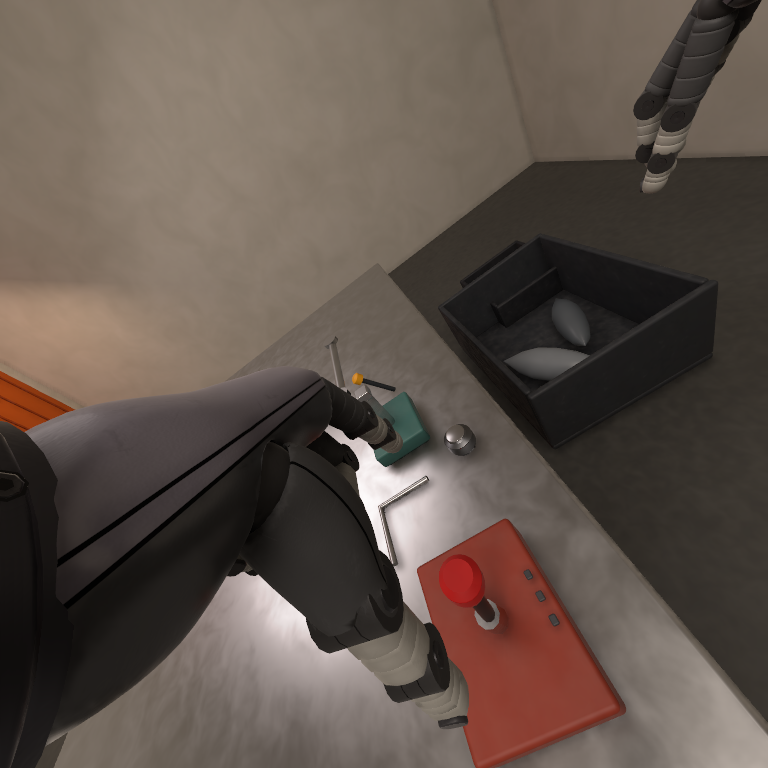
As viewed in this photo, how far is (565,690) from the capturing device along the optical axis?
0.975ft

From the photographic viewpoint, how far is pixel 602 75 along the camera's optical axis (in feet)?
7.290

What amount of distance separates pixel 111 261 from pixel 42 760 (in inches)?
144.82

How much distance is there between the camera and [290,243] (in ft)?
10.858

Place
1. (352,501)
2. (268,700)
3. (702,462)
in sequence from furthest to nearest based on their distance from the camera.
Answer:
(702,462), (268,700), (352,501)

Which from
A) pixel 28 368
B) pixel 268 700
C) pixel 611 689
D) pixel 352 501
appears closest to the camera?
pixel 352 501

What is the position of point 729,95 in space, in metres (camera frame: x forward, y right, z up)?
(1.701, 1.865, 1.557)

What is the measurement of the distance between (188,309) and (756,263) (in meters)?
4.306

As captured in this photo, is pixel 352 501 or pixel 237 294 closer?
pixel 352 501

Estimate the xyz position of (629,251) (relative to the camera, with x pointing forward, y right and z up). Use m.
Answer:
(1.836, 1.430, 0.772)

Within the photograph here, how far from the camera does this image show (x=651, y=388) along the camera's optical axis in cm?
127.0

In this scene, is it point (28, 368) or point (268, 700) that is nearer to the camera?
point (268, 700)

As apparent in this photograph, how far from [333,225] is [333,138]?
725 millimetres

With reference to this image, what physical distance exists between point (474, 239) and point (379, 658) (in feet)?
11.173

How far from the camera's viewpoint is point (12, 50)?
88.20 inches

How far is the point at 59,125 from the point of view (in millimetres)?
2488

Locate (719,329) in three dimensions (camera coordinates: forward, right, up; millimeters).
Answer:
(1295, 1378, 224)

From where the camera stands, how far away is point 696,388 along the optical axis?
1.207 metres

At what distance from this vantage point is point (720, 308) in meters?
1.345

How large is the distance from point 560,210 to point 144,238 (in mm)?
3729

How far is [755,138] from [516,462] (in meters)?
2.610

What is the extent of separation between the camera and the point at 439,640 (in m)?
0.105

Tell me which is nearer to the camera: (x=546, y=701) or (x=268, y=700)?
(x=546, y=701)
